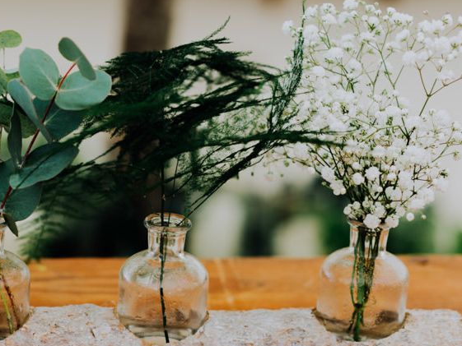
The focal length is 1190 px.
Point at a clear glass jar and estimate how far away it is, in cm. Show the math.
Position in the image: (163, 283)
Edge pixels: (160, 341), (168, 213)
Apparent span = √((168 - 160)² + (341 - 213)²) = 128 px
Physical span ≈ 8.8 cm
Distance from the camera = focal length × physical span / apparent span = 1190 × 8.8 / 128 = 81.8 cm
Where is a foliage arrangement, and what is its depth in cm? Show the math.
Position in the image: (179, 131)
Edge pixels: (30, 235), (300, 62)
Apparent span = √((300 - 30)² + (235 - 62)²) = 321 px
Physical span ≈ 21.2 cm
Distance from the camera = focal length × physical span / apparent span = 1190 × 21.2 / 321 = 78.6 cm
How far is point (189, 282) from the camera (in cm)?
81.1
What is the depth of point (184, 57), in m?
0.795
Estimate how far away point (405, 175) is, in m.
0.760
